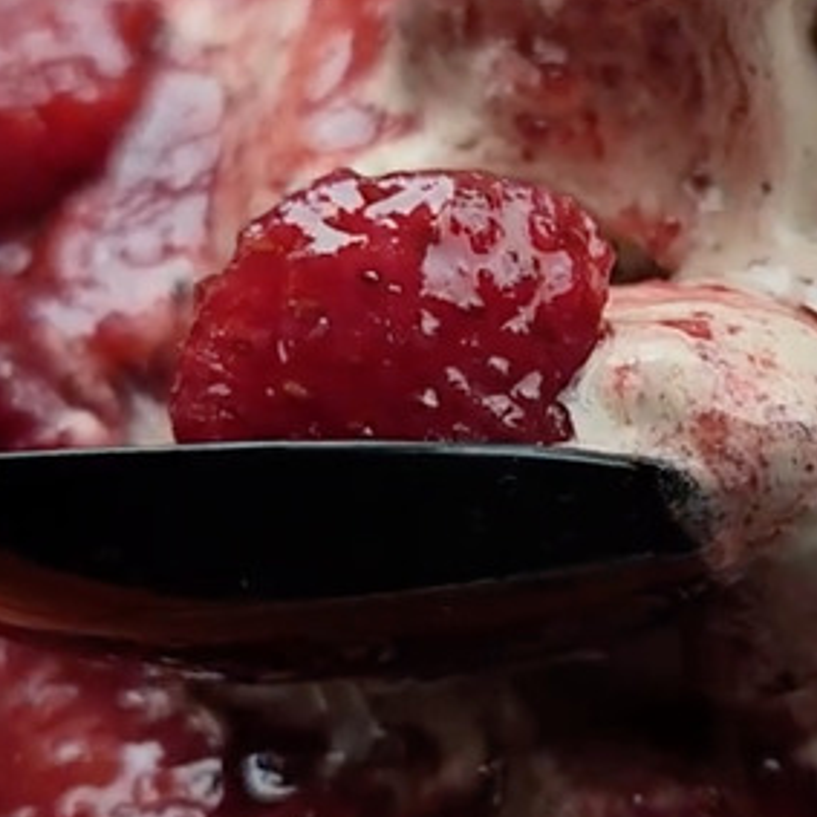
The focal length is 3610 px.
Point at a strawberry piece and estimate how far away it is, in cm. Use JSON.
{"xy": [33, 763], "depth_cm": 21.2}
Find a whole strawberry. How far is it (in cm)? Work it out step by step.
Pixel: (396, 316)
Edges: (183, 356), (610, 275)
Size in pixels = √((610 − 183)² + (356 − 275)²) = 435 px
True size ≈ 2.2 cm
Distance from the camera = focal length × true size / size in pixels = 3610 × 2.2 / 435 = 18.3 cm
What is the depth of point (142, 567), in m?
0.186
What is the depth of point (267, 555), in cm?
18.4
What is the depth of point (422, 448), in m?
0.181
